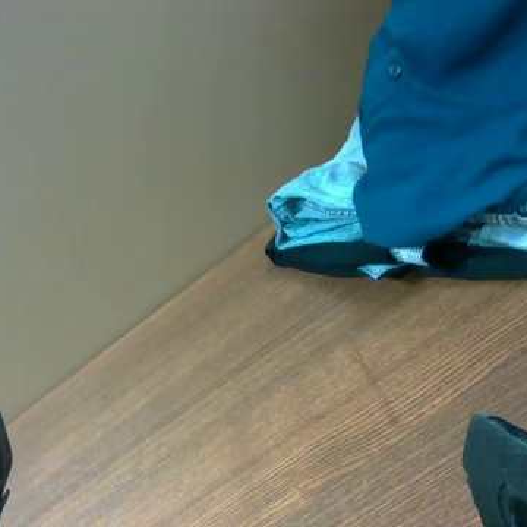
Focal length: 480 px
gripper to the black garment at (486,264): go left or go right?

Right

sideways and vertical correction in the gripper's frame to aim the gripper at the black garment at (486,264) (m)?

Right 0.158 m / down 0.061 m

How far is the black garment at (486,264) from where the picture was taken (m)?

0.315 m

